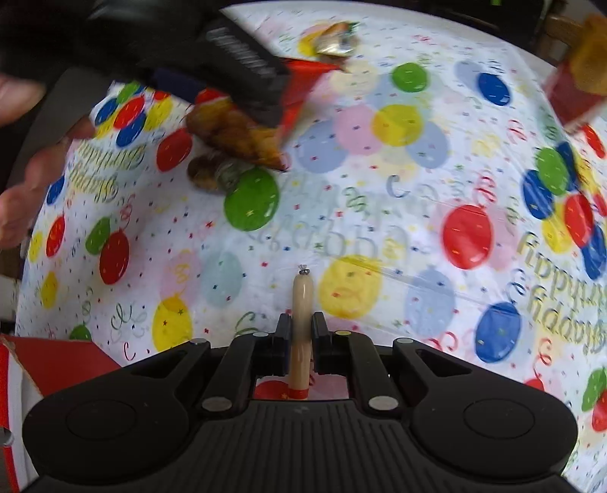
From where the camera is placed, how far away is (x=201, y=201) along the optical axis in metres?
0.221

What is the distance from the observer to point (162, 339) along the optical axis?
200 mm

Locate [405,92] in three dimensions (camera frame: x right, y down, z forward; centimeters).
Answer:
(9.6, -14.7, 21.7)

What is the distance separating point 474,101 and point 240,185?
23.4 cm

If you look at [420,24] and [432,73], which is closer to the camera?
[432,73]

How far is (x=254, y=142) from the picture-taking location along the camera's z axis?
175mm

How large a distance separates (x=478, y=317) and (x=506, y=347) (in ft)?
0.114

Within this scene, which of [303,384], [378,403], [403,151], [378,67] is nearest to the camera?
[378,403]

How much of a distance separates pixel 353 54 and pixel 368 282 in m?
0.231

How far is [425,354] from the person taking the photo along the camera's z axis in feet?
0.267

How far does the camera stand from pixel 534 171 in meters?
0.181

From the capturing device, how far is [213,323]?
0.644 feet

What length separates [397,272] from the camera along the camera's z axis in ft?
0.607

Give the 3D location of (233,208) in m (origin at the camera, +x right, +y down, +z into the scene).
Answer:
(-0.052, -0.035, 0.215)

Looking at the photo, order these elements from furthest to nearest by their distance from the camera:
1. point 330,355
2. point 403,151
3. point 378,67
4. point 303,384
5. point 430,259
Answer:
point 378,67, point 403,151, point 430,259, point 303,384, point 330,355

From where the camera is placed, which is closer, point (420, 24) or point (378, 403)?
point (378, 403)

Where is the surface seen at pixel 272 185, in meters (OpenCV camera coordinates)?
(-0.021, -0.052, 0.214)

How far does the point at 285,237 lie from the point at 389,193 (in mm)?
83

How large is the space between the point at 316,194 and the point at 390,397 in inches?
6.60

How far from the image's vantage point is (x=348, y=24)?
0.211 m

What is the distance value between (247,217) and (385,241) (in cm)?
10.3

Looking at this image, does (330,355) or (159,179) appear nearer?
(330,355)

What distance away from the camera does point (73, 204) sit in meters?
0.250
